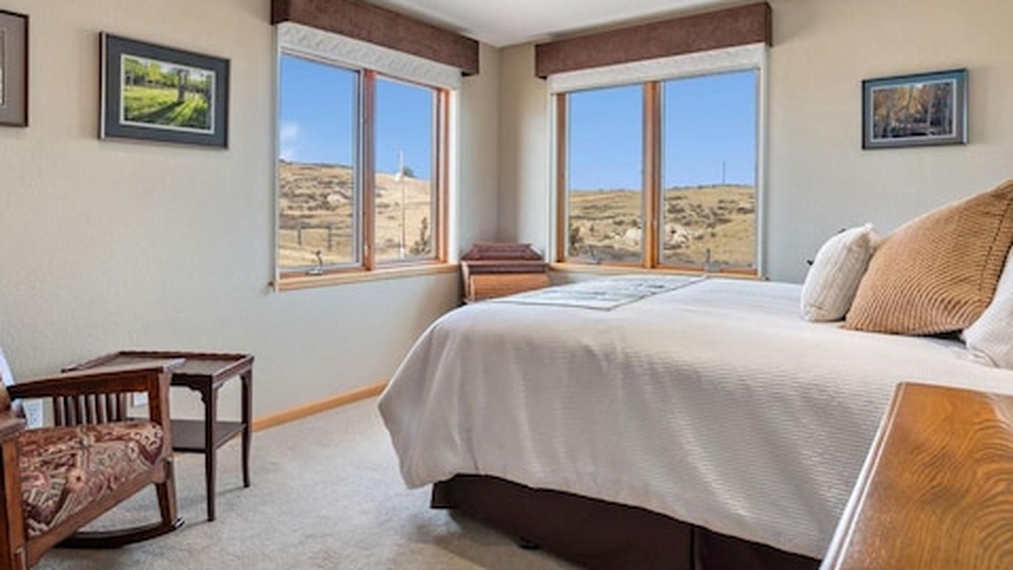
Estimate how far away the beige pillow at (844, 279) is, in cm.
217.8
